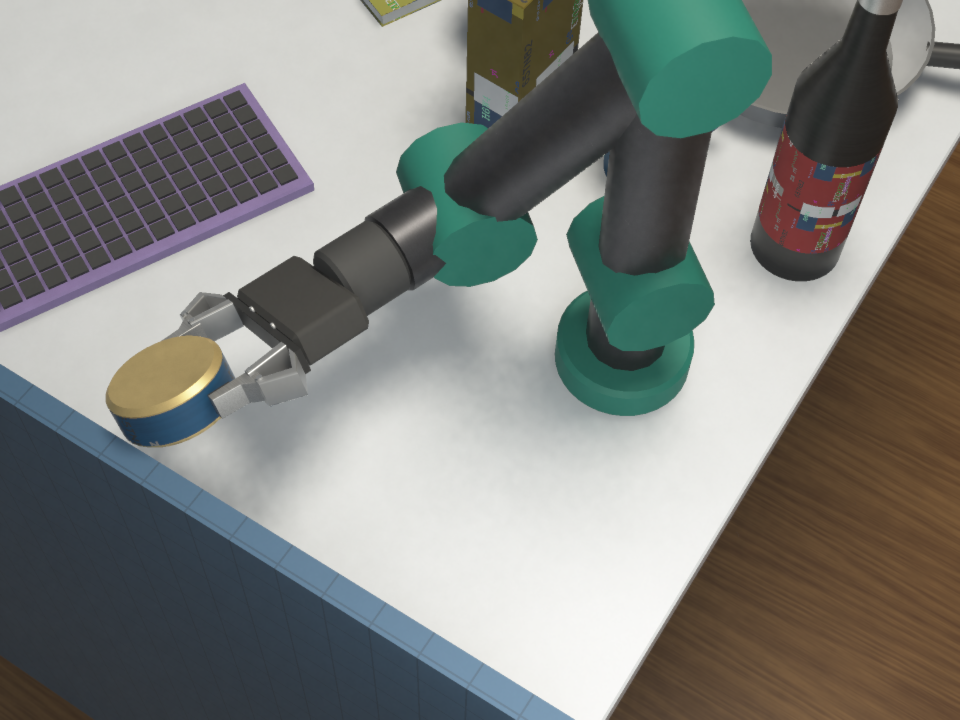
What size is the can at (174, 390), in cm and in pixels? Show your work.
True size ≈ 8.2 cm
Edges: (115, 420), (227, 364)
Apparent size = √((227 - 115)² + (420 - 364)²) = 125 px
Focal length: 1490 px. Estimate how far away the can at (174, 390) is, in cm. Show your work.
Distance from the camera = focal length · true size / apparent size = 1490 · 8.2 / 125 = 97.7 cm
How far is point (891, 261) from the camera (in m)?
2.329
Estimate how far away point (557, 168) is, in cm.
97.5
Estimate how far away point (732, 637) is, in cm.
200.1
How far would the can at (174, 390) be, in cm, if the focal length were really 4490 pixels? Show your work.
Distance from the camera = focal length · true size / apparent size = 4490 · 8.2 / 125 = 294.5 cm
